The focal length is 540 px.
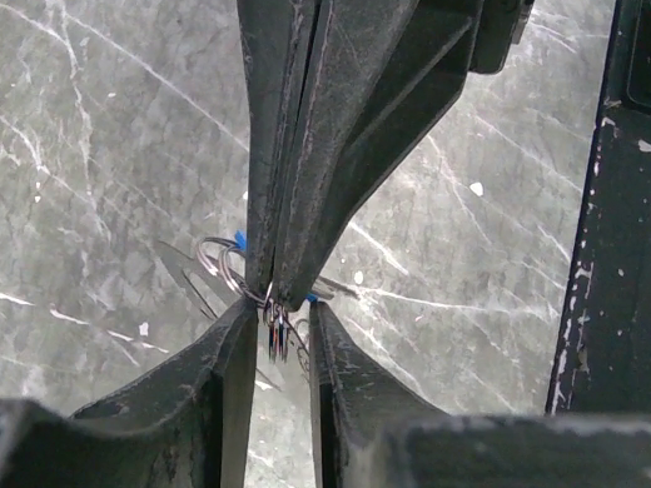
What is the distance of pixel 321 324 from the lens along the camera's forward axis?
120 mm

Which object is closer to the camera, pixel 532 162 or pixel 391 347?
pixel 391 347

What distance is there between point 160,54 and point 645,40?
14.50 inches

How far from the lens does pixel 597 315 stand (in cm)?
35.6

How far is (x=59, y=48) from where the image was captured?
40.2 cm

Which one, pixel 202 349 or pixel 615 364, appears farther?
pixel 615 364

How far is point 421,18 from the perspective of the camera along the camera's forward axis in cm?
12.5

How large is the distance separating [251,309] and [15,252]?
0.287m

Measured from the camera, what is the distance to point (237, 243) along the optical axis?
345 mm

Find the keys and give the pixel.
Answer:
(278, 337)

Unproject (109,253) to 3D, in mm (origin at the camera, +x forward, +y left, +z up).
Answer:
(353, 144, -6)

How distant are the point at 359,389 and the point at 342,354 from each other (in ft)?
0.054

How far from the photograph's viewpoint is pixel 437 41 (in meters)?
0.124

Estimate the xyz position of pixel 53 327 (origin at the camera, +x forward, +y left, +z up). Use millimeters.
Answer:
(336, 174, -53)

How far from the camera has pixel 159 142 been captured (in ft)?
1.250

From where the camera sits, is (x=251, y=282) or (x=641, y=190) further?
(x=641, y=190)

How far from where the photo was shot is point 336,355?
101 millimetres

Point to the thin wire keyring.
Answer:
(218,262)

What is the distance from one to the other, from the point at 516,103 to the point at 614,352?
18.7cm
